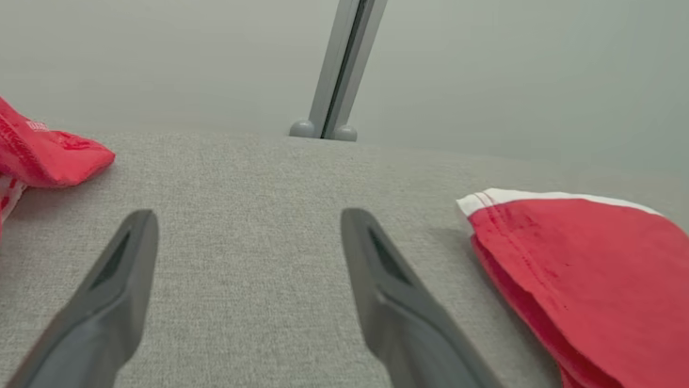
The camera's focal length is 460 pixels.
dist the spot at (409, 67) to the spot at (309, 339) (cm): 60.1
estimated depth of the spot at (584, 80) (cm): 83.3
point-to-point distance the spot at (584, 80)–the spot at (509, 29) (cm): 18.0
